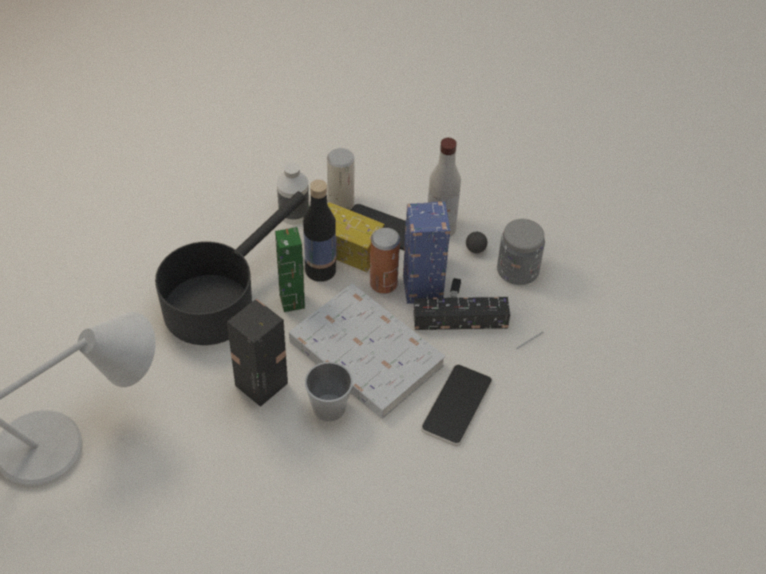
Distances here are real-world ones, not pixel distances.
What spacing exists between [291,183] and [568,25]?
873mm

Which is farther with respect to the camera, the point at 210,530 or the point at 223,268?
the point at 223,268

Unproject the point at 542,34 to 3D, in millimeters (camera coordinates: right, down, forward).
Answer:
(366, -578, 2707)

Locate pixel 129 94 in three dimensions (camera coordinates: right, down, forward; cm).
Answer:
(-54.5, -41.5, 254.8)

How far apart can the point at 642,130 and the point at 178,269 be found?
3.384 ft

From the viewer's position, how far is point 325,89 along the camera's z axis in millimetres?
2572

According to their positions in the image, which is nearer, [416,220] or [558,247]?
[416,220]

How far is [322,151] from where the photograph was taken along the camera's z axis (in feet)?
8.048

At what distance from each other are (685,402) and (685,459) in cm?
11.8

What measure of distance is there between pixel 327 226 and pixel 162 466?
0.511 m

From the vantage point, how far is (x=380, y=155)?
8.032 feet

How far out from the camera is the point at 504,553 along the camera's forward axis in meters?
1.890

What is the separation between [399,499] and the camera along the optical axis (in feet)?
6.386

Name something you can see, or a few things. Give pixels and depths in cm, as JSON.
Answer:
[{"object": "bottle", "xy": [446, 181], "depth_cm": 219.0}, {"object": "jar", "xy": [521, 252], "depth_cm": 216.4}]

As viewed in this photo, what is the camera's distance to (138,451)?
199.2 cm

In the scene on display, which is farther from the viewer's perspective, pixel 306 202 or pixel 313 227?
pixel 306 202

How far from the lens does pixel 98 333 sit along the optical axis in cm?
185.9

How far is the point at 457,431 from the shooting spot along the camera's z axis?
2.022 meters
